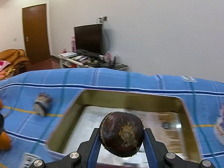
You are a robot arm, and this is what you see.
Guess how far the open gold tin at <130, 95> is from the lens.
0.237 metres.
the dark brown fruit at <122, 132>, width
Something like 0.039 metres.
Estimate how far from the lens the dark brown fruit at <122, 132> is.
It's 0.103 metres away.
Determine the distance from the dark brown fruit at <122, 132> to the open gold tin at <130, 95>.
Roughly 0.141 metres.
